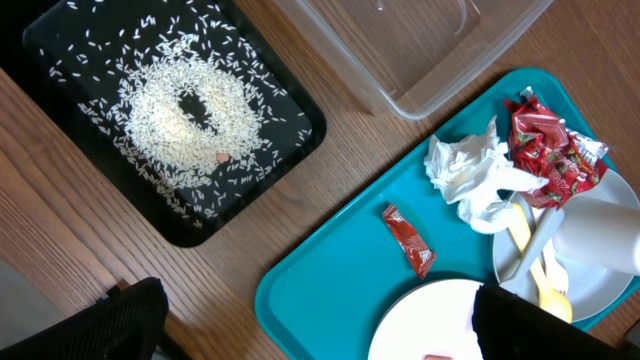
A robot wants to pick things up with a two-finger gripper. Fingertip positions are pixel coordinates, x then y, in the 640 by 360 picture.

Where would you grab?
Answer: [[389, 249], [424, 227]]

